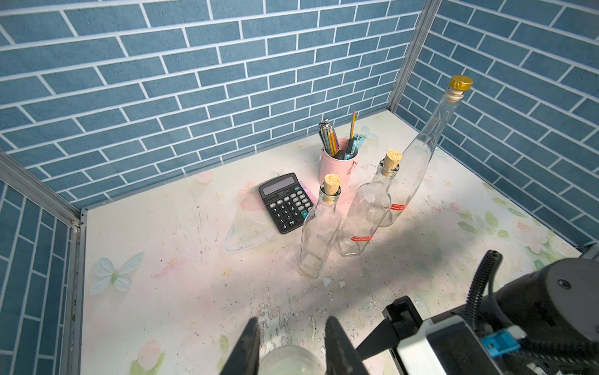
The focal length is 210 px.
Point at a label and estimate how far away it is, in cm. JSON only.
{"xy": [356, 238], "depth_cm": 44.2}
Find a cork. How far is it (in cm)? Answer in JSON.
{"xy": [331, 178], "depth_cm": 29.1}
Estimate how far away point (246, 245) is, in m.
0.526
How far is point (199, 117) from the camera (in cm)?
57.8
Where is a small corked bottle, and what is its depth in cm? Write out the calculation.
Pixel: (323, 219)
Edges: (305, 218), (337, 231)
Size in the image = sqrt((337 - 305)**2 + (231 - 218)**2) = 35 px
Real size ~ 5.7 cm
Depth = focal length * real size / size in the image = 210 * 5.7 / 35 = 34.2 cm
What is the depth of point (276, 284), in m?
0.474
